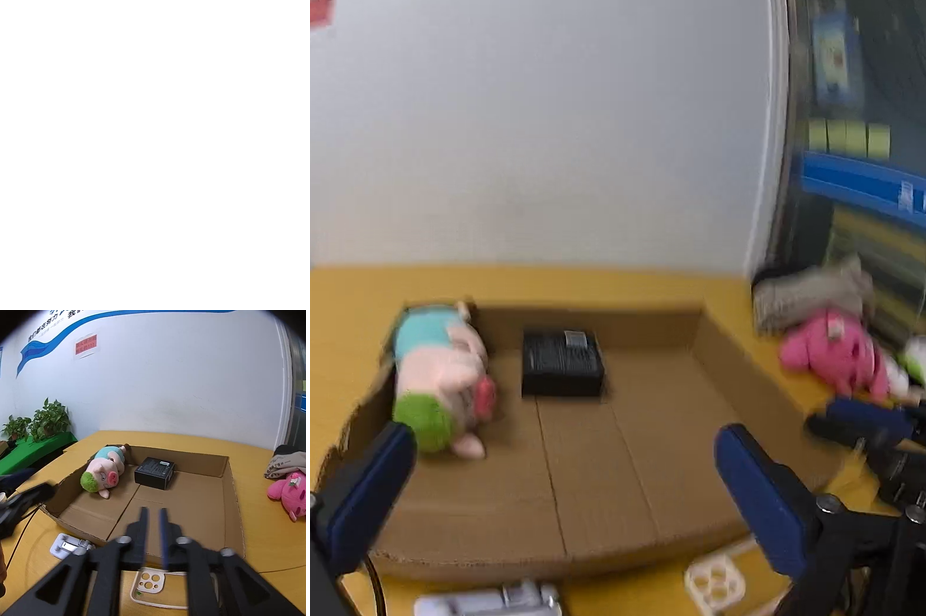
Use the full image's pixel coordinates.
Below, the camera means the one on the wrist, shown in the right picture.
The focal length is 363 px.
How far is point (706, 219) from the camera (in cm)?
97.6
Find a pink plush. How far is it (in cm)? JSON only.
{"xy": [836, 354], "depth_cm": 47.1}
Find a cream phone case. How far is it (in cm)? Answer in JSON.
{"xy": [723, 589], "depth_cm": 21.7}
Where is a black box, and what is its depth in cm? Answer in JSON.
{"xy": [563, 363], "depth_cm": 43.4}
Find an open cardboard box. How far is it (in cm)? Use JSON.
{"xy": [723, 348], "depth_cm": 47.1}
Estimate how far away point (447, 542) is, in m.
0.244
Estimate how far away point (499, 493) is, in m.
0.301
